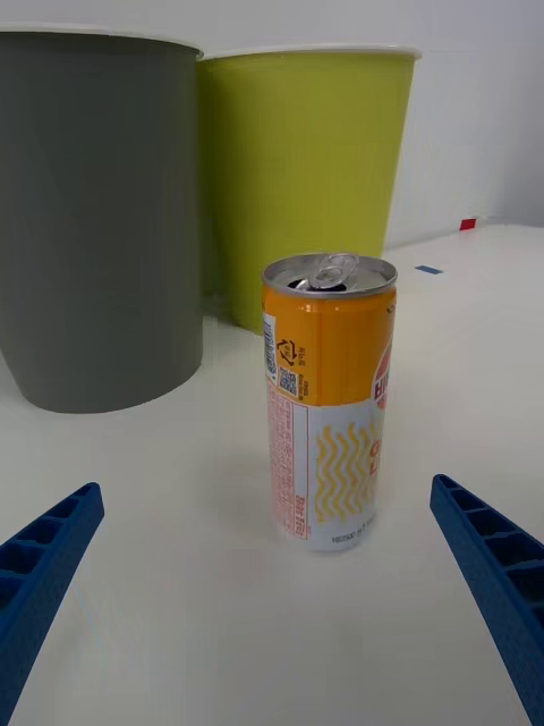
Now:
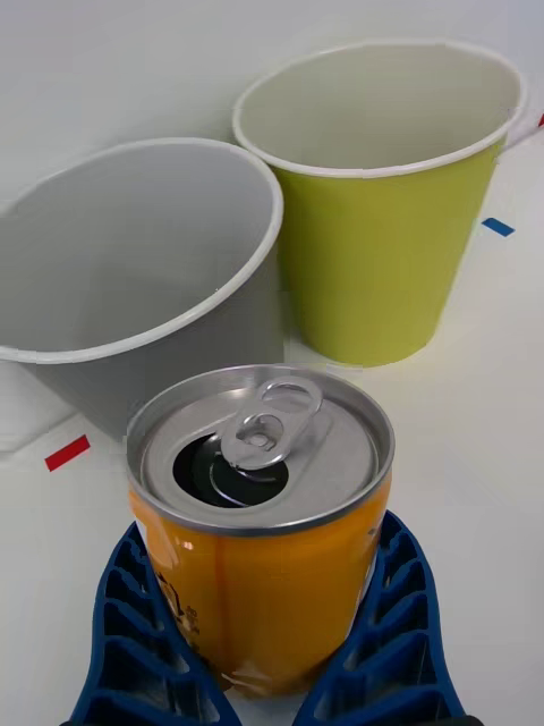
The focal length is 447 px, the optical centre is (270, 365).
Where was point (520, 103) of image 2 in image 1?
[415, 50]
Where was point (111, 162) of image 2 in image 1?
hidden
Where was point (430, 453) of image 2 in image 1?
hidden
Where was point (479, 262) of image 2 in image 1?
[412, 286]
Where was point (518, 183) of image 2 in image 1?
[446, 251]
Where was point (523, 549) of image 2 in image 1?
[466, 462]
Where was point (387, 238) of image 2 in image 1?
[305, 139]
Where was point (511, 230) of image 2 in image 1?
[440, 272]
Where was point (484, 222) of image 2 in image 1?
[418, 267]
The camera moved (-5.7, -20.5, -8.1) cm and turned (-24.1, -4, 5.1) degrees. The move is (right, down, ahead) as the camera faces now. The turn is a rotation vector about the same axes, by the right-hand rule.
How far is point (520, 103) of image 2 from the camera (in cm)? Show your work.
In image 1: (415, 50)
Lens distortion: small
Without the rotation = (415, 50) rotated by (24.1, 4, -5.1) degrees = (495, -439)
Parallax in y = -439 - 103 = -542 px
Pixels from centre = -439 - 365 = -804 px
Depth = (focal length × move down - pixels from centre × move ahead) / parallax = (447 × (-20.5) - (-804) × (-8.1)) / (-542) = (-9163.5 - 6512.4) / (-542) = -15675.9 / (-542) = 28.9 cm
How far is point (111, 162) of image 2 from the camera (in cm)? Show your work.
In image 1: hidden, so can't triangulate
Estimated depth ≈ 33.6 cm
